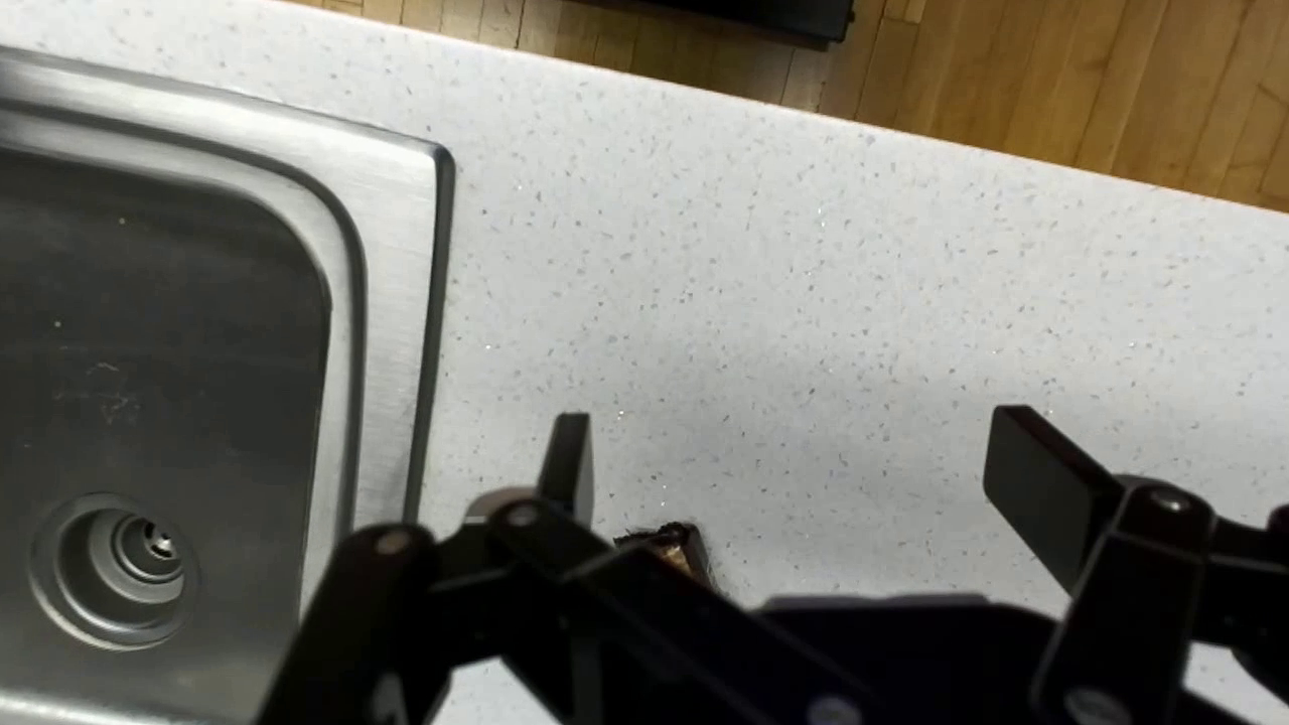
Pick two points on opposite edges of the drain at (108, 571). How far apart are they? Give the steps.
Physical span ≈ 10.9 cm
Endpoints: (41, 531), (185, 617)
Span in the image = √((185 − 41)² + (617 − 531)²) = 168 px
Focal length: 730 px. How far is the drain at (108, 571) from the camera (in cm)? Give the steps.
Depth = focal length × physical span / span in the image = 730 × 10.9 / 168 = 47.4 cm
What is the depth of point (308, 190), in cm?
30.9
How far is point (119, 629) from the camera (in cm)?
51.7
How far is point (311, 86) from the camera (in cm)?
30.1
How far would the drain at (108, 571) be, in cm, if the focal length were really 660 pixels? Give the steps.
Depth = focal length × physical span / span in the image = 660 × 10.9 / 168 = 42.8 cm
